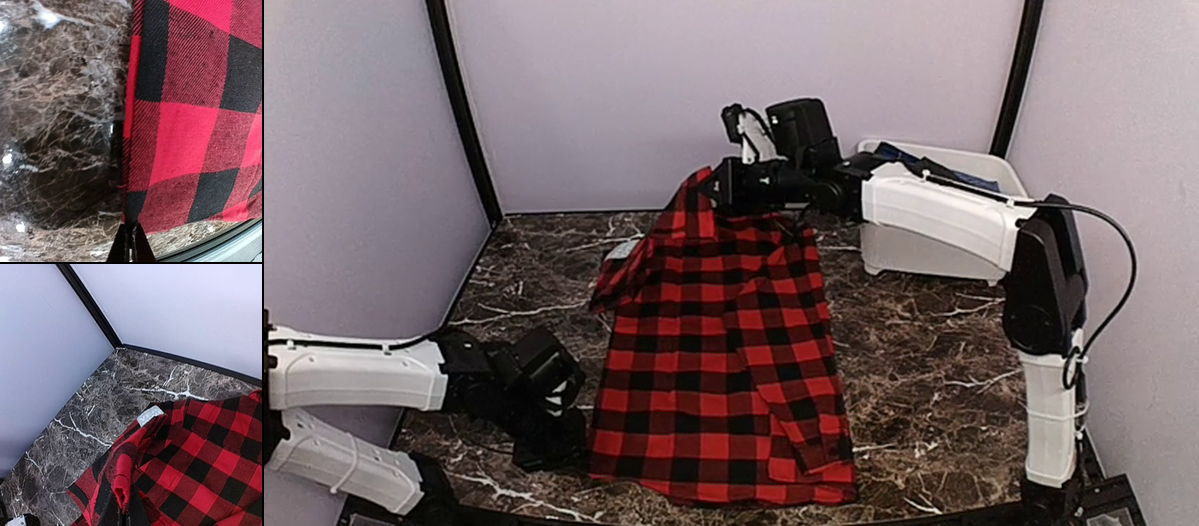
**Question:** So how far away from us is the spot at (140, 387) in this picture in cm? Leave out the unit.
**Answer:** 51

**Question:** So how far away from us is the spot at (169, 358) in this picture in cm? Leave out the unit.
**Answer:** 53

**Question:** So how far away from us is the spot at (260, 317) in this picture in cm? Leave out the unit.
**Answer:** 26

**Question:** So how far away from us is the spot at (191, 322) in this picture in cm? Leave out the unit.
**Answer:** 40

